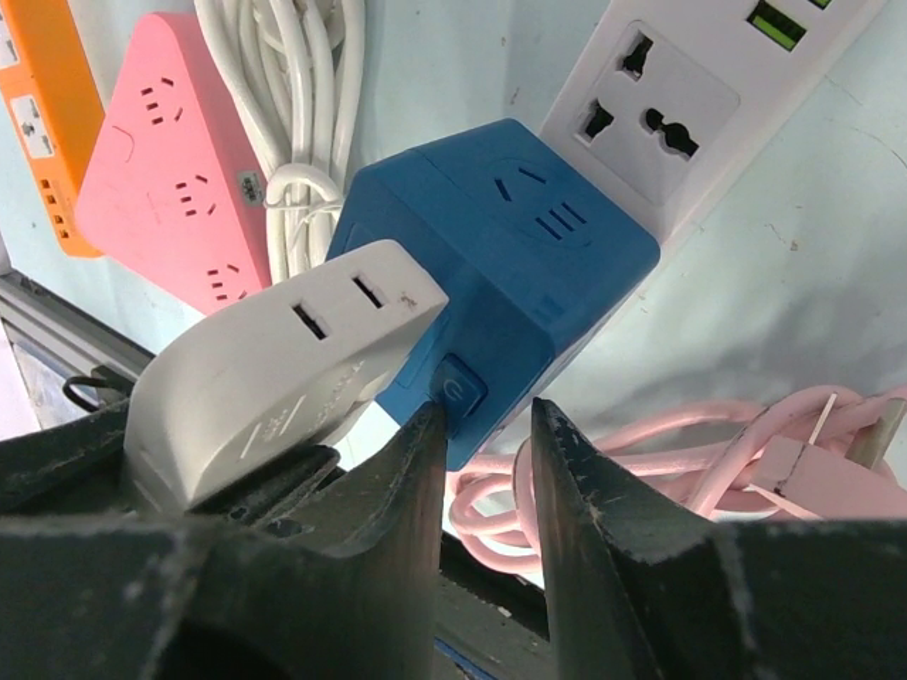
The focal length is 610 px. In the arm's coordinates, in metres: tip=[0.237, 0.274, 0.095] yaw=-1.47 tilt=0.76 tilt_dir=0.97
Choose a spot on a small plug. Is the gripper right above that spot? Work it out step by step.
Small plug: pixel (829, 488)
Going straight down, the gripper lands at: (488, 412)
Gap right in the picture ≈ 0.072 m
Gap up in the picture ≈ -0.011 m
Picture right, in the arm's axes = (cos(yaw), sin(yaw)) = (cos(-1.47), sin(-1.47)) = (0.101, -0.995)
Picture up, in the arm's axes = (-sin(yaw), cos(yaw)) = (0.995, 0.101)
Move = gap right × picture right + gap up × picture up = 0.072 × (0.101, -0.995) + (-0.011) × (0.995, 0.101) = (-0.004, -0.073) m
Target = tip + move = (0.237, 0.274) + (-0.004, -0.073) = (0.233, 0.201) m
Length of the move = √((-0.004)² + (-0.073)²) = 0.073 m
Lined up (within 0.02 m)? 0.073 ≥ 0.02, so no
